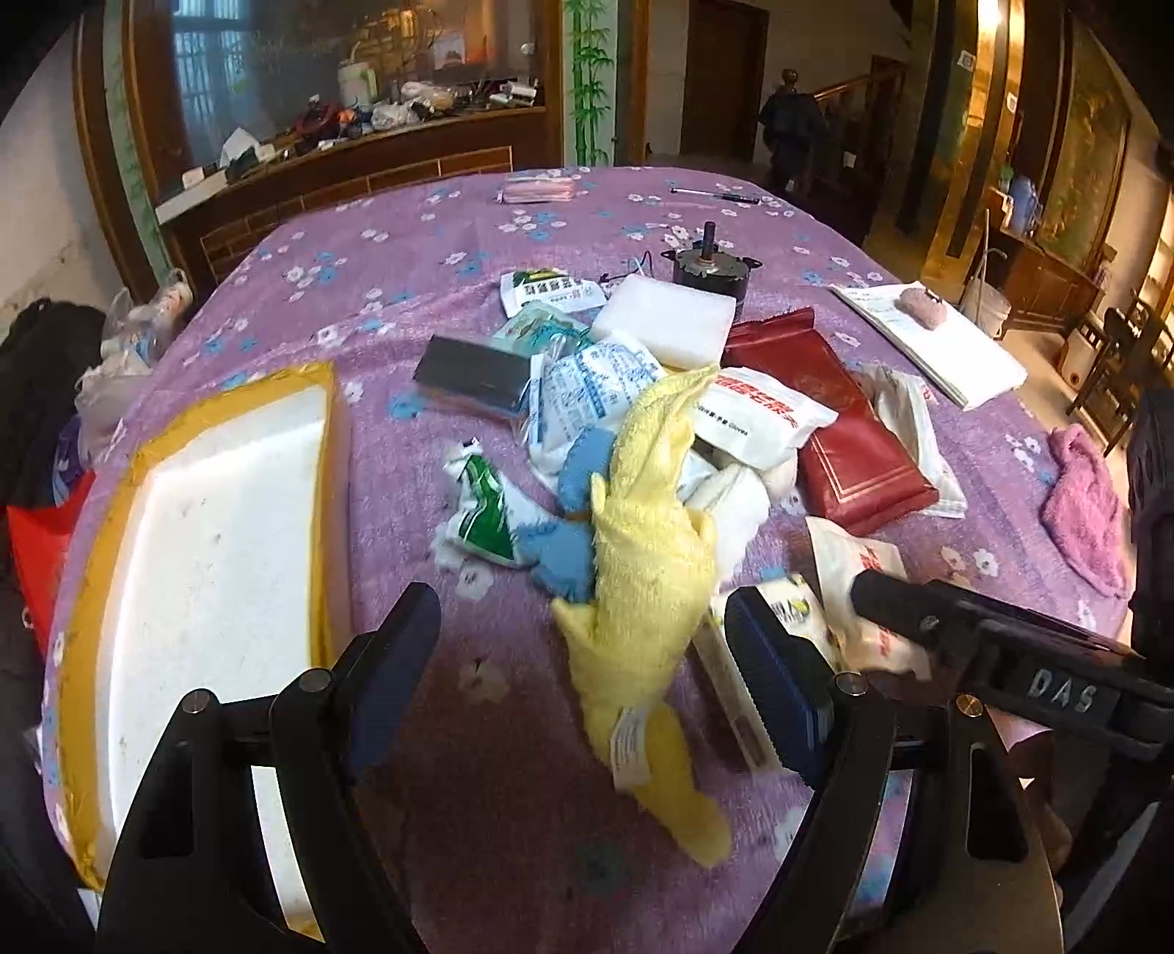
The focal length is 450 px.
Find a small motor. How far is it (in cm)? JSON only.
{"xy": [708, 265], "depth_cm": 28.1}
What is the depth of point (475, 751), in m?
0.146
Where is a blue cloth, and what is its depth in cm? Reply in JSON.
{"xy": [565, 557], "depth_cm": 17.0}
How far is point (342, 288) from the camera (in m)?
0.379
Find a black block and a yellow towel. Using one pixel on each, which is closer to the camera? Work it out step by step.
Black block: pixel (473, 374), depth ≈ 24.3 cm
Yellow towel: pixel (646, 557), depth ≈ 13.6 cm
Comparison: 13.6 < 24.3
Answer: yellow towel
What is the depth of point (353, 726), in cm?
6.4
